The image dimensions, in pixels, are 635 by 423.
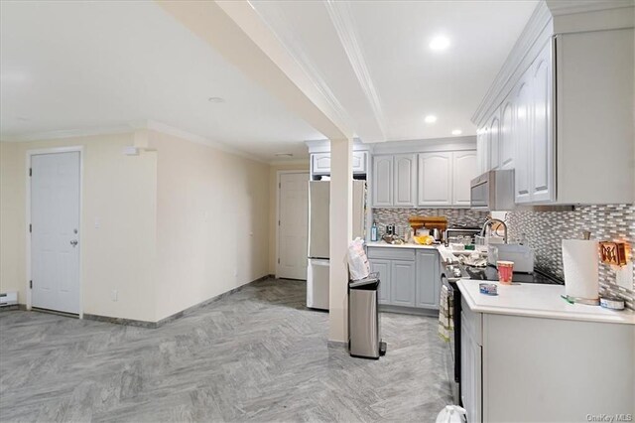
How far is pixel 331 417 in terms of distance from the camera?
83.7 inches

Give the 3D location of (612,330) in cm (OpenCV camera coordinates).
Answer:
(129, 52, 137)

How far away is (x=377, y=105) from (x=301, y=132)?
1330 mm

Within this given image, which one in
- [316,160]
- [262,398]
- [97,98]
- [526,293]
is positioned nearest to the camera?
[526,293]

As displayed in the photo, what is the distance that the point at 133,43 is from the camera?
76.0 inches

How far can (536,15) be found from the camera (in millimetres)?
1564

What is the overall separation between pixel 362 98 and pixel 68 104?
2.81 meters

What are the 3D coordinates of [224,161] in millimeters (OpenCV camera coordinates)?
(-1466, -792, 4977)

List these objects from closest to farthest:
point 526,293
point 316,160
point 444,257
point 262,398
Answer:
point 526,293 < point 262,398 < point 444,257 < point 316,160

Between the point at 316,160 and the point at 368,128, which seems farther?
the point at 316,160

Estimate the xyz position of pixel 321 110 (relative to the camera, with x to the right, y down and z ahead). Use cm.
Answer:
(3, -76, 238)

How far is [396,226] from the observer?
16.3ft

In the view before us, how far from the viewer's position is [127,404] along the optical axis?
2256 mm

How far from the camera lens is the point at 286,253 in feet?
20.6

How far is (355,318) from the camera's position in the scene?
2994 millimetres

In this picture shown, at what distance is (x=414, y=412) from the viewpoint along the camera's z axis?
7.11ft

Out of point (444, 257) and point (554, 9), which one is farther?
point (444, 257)

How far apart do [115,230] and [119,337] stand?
48.7 inches

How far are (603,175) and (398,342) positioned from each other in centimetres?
247

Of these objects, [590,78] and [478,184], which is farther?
[478,184]

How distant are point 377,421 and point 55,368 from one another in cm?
278

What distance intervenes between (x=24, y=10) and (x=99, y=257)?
3022 millimetres

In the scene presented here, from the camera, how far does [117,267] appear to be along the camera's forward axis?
12.5ft
